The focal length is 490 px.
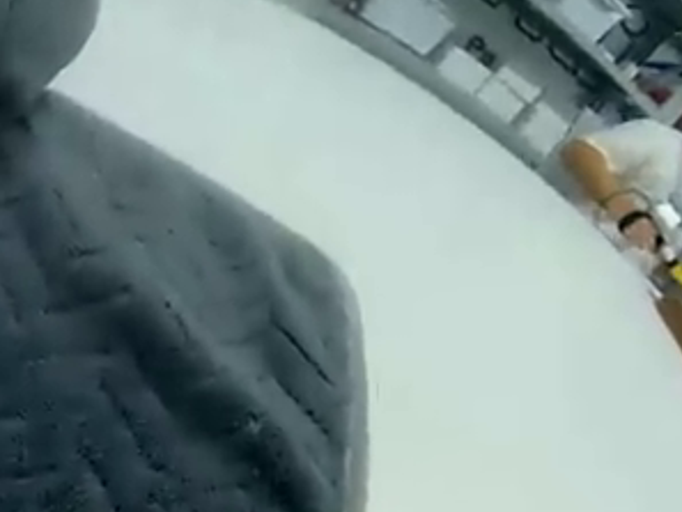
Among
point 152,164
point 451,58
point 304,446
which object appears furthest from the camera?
point 451,58

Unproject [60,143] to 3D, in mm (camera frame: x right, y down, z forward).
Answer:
(-112, -51, 172)

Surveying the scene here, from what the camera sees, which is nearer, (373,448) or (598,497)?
(373,448)

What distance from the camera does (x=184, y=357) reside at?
0.416ft

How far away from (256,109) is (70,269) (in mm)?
219

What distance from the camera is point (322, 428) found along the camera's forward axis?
0.441 ft

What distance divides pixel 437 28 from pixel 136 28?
199.2 cm

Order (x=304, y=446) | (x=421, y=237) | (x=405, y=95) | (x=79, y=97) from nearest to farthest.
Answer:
(x=304, y=446), (x=79, y=97), (x=421, y=237), (x=405, y=95)

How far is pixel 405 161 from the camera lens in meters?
0.420

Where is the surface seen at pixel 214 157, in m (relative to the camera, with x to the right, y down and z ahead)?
(-0.062, -0.051, 0.236)

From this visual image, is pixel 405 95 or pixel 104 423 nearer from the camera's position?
pixel 104 423

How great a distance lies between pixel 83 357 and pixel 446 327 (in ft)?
0.577

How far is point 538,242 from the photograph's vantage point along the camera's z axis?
0.511 metres

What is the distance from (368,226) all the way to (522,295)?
0.149m

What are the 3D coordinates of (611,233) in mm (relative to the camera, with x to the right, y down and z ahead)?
(666, -83, 1070)

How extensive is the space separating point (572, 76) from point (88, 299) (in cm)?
289.4

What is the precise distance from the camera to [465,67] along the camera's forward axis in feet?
7.018

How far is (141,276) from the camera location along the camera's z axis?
0.141 meters

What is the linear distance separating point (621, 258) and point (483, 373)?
3.188ft

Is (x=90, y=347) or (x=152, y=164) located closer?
(x=90, y=347)

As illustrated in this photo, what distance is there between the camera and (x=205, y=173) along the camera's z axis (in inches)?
8.65

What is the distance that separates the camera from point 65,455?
9.1cm

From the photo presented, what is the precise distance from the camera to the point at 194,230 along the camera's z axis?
0.175 m
